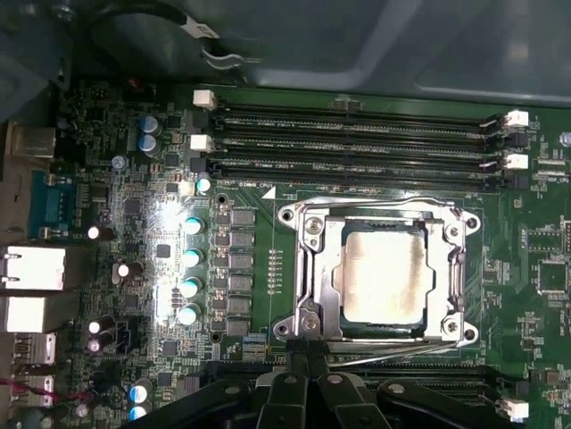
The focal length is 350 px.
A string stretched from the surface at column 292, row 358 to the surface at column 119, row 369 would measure 3.5 in.
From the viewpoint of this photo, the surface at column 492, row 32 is 5.0 in away.
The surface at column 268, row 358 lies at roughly 6.8 in from the camera.
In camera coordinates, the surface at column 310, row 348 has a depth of 6.0 in.
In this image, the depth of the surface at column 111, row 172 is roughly 6.8 in.
